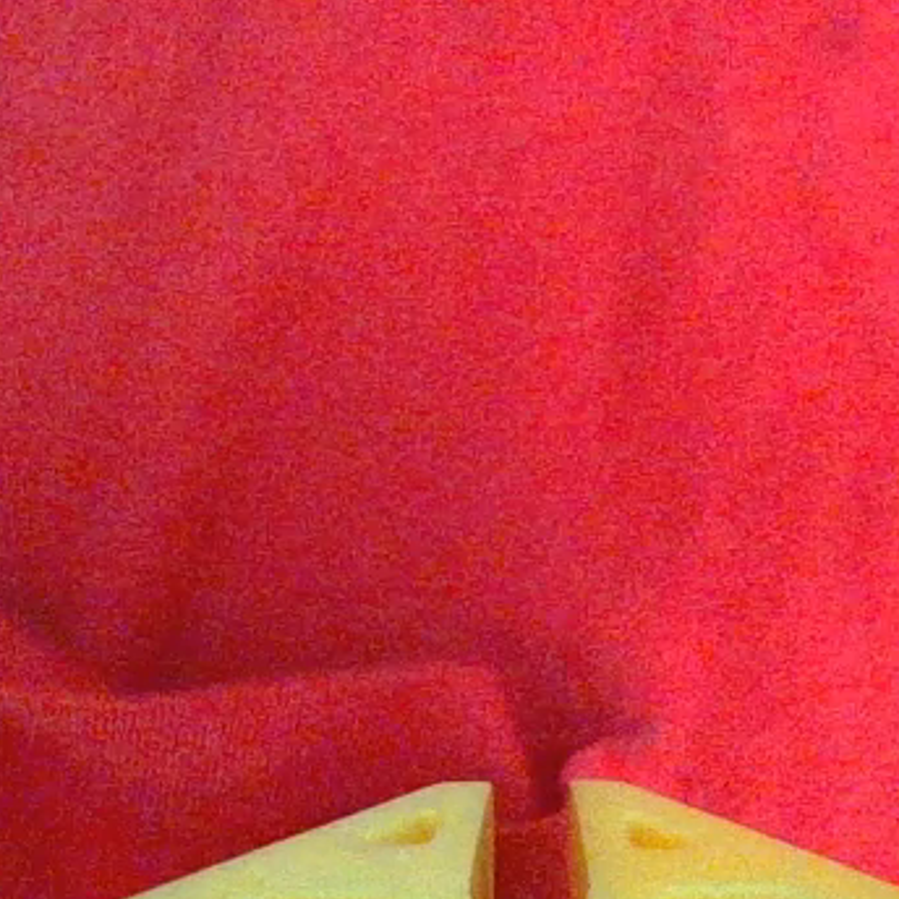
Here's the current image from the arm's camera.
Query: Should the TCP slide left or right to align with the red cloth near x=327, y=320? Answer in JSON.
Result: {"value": "left"}
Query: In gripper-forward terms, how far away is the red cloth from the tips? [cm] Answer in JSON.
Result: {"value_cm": 5.4}
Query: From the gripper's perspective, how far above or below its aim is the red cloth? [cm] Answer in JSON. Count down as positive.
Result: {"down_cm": -3.1}
